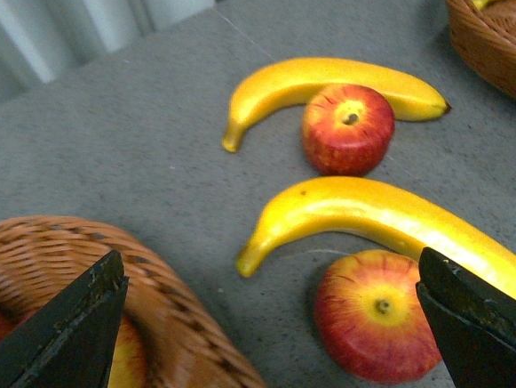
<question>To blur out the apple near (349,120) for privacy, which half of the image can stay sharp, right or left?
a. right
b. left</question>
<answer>b.</answer>
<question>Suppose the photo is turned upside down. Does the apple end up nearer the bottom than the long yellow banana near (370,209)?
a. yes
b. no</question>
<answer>a.</answer>
